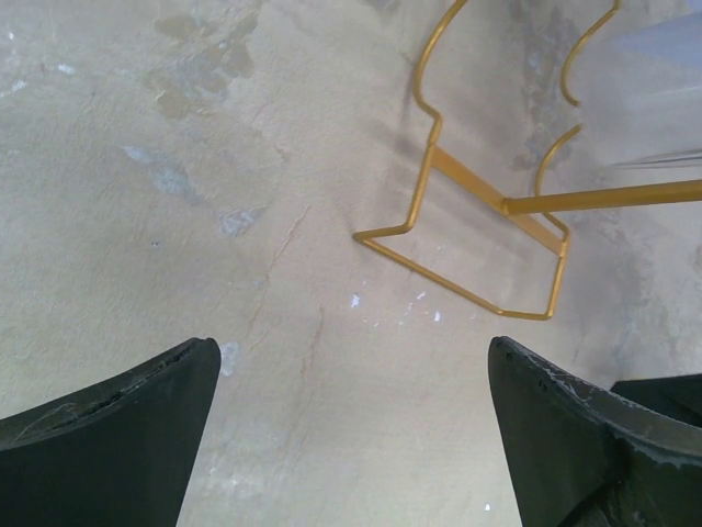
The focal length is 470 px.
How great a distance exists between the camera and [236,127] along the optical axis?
24.7cm

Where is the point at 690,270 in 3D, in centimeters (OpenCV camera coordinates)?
(43.7, 0.9, 57.9)

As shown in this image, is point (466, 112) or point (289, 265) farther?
point (466, 112)

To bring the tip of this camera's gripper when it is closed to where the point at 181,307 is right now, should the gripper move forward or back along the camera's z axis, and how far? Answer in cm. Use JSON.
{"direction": "forward", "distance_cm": 8.4}

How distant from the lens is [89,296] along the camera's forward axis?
21.1 cm

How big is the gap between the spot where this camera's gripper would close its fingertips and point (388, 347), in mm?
160

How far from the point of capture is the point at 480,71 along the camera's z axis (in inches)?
13.87

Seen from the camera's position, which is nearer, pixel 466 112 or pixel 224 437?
pixel 224 437

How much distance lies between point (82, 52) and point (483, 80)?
0.265m

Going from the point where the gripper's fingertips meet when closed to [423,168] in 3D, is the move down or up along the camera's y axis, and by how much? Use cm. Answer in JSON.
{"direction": "up", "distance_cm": 7.8}

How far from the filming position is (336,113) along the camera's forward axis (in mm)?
281

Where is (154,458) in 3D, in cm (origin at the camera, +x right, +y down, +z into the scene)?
(-4.4, 4.4, 10.7)

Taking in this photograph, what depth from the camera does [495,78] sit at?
36.1cm

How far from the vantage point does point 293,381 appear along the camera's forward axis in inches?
10.49

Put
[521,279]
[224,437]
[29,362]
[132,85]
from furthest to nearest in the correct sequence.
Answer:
1. [521,279]
2. [224,437]
3. [132,85]
4. [29,362]

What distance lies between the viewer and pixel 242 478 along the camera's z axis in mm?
250

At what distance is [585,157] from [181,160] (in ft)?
1.211

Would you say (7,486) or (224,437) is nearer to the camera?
(7,486)

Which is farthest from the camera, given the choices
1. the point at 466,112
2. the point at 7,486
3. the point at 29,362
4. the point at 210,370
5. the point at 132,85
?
the point at 466,112

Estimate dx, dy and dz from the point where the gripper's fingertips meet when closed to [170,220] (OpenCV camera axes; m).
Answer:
(-0.086, -0.047, 0.082)

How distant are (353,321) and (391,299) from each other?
32 mm

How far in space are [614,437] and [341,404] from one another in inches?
8.93

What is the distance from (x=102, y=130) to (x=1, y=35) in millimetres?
47

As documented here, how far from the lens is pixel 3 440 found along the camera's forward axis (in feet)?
0.235

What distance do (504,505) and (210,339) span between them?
0.330m

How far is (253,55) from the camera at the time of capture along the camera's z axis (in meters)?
0.252

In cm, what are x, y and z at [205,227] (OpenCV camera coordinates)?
(-7.2, -1.8, 23.9)
